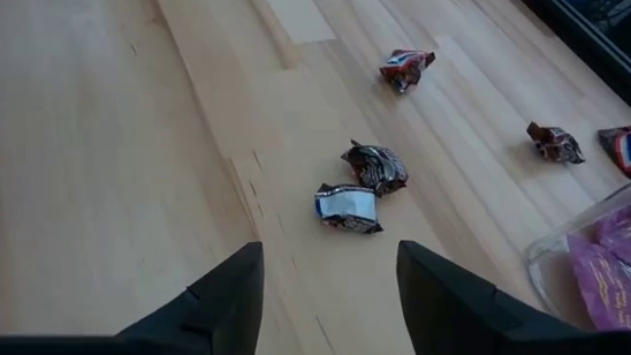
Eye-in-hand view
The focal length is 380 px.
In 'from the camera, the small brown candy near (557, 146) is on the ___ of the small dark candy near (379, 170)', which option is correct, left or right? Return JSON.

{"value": "right"}

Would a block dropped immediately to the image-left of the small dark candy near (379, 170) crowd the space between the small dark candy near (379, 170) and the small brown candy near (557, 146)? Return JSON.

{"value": "no"}

